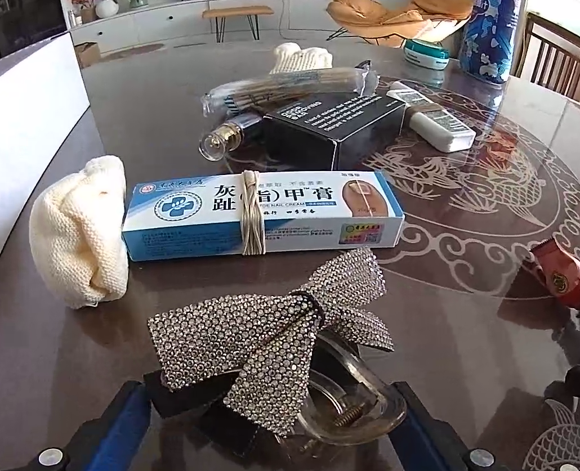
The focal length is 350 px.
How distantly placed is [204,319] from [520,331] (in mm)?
155

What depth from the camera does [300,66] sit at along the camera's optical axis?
277 mm

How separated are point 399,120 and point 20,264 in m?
0.29

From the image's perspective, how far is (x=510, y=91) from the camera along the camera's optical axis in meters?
0.45

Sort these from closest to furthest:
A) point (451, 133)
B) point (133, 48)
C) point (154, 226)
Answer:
1. point (154, 226)
2. point (451, 133)
3. point (133, 48)

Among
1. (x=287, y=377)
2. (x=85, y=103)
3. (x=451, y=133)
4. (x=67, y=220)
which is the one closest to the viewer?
(x=287, y=377)

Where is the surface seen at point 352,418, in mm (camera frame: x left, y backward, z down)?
(-20, -95, 55)

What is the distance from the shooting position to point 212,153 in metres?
0.23

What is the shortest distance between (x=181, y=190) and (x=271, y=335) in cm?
10.6

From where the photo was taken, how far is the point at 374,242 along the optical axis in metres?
0.18

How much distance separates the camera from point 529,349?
0.454 ft

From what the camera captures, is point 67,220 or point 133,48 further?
point 133,48

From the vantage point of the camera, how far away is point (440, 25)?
1.64m

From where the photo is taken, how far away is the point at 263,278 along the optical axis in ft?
0.55

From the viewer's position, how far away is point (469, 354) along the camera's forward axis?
0.453 ft

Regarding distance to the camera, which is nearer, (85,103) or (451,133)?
(451,133)

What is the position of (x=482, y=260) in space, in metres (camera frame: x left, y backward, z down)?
(-0.114, -0.183, 0.010)

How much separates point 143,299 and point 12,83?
0.21 meters

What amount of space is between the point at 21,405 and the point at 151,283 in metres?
0.09

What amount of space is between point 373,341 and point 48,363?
14.7 cm

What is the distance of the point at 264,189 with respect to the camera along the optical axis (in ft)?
0.59

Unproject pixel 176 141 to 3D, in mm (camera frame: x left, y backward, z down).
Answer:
(85, -252, -75)

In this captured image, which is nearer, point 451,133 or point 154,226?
point 154,226
